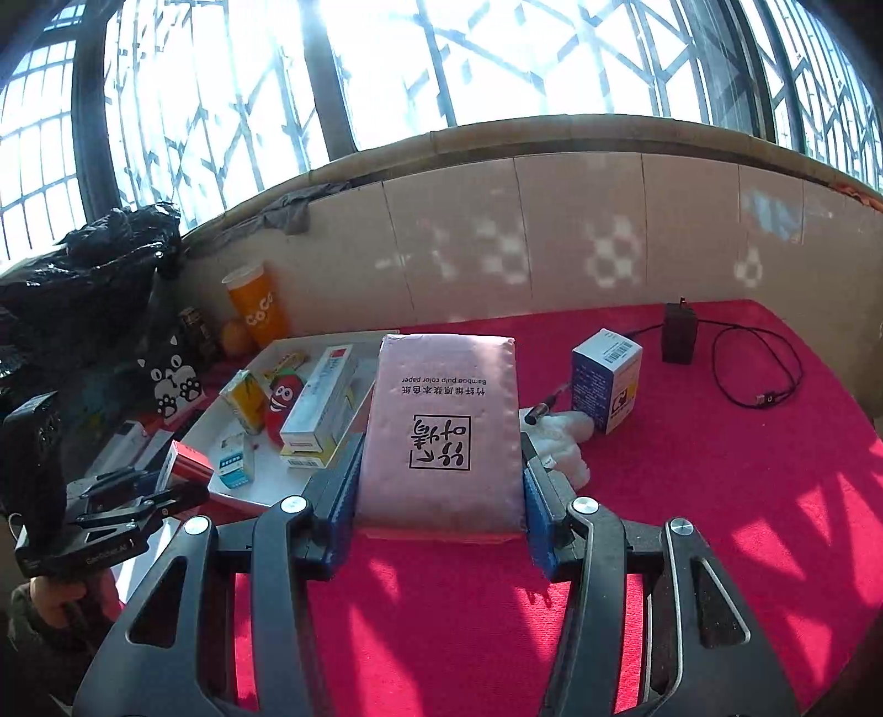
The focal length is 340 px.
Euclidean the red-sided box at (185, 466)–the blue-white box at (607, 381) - 33.7 centimeters
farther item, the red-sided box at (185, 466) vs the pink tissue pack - the red-sided box
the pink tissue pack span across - 4.7 centimeters
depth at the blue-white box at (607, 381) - 26.6 centimeters
